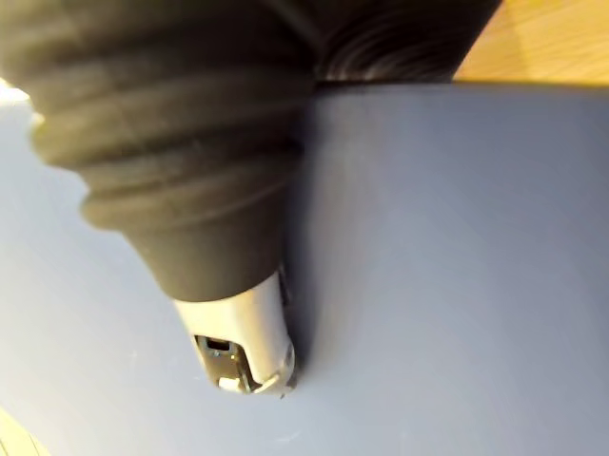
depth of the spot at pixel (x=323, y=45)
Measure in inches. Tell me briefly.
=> Estimated at 2.6 in.
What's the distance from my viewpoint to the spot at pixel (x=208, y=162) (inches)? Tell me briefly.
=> Estimated at 2.4 in.
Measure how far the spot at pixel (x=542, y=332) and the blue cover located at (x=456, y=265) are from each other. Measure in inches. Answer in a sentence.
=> I'd say 1.7 in.
